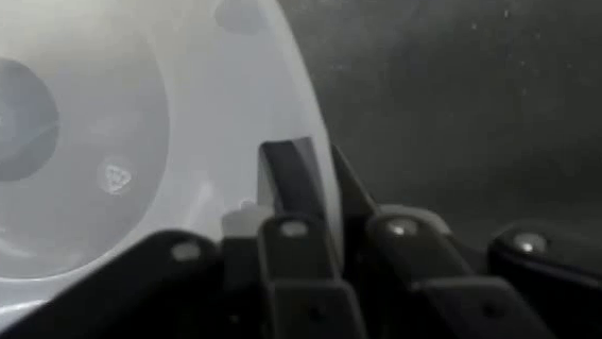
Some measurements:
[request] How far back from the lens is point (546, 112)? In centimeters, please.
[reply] 22.1 cm.
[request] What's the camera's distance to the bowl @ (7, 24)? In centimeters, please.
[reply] That's 19.9 cm.
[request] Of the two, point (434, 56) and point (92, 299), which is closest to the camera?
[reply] point (92, 299)
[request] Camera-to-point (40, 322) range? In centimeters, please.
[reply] That's 10.2 cm.
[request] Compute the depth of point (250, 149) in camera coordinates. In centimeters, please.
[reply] I'd say 19.0 cm.
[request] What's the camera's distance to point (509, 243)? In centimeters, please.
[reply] The camera is 13.1 cm from point (509, 243).
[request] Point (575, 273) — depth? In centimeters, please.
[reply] Somewhere near 12.4 cm.
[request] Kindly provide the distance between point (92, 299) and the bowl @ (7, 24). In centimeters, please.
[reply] Around 11.9 cm, point to point.
